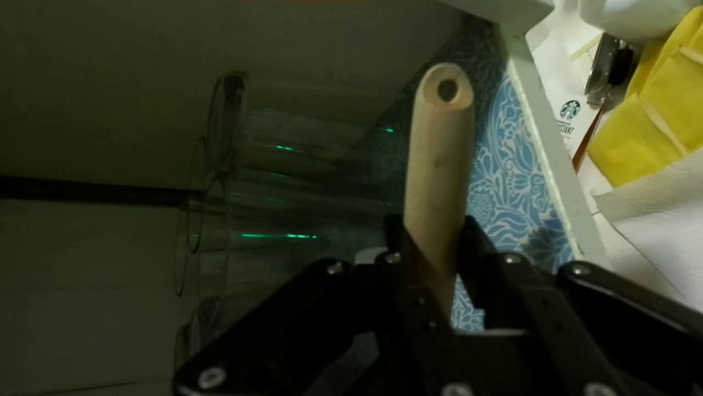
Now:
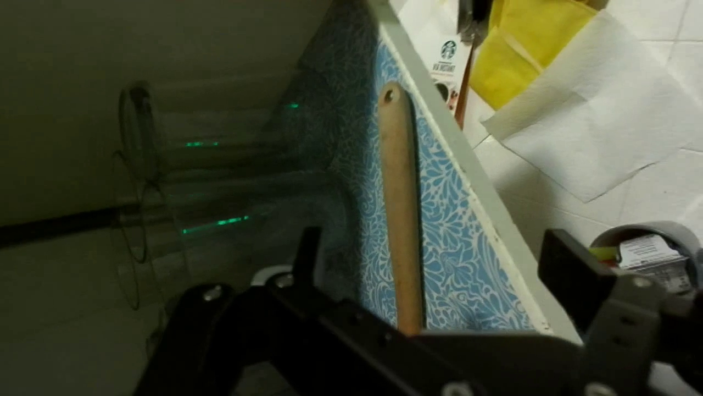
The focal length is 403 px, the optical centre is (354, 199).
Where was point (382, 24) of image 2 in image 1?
[512, 59]
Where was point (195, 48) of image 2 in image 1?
[302, 48]
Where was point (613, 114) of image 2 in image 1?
out of view
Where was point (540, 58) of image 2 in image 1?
[686, 140]
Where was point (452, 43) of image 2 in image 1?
[576, 103]
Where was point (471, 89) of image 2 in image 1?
[588, 157]
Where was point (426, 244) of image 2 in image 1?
hidden
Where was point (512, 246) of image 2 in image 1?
hidden
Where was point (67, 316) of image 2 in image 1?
[117, 285]
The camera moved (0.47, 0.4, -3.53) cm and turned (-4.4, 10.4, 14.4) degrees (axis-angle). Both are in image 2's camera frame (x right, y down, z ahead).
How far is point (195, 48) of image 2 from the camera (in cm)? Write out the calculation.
Same point in image 1: (302, 48)
Lens distortion: small
With the camera's turn undone = (302, 48) rotated by (4.4, -10.4, -14.4) degrees = (179, 32)
Shift in x = 179 - 195 = -16 px
Pixels from centre = 179 - 354 = -175 px
Depth = (focal length × move right - pixels from centre × move ahead) / shift = (403 × 0.47 - (-175) × (-3.53)) / (-16) = (189.41 - 617.75) / (-16) = -428.34 / (-16) = 26.8 cm
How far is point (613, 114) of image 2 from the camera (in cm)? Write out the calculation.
Same point in image 1: out of view, so can't triangulate
Depth by eye ≈ 48.0 cm
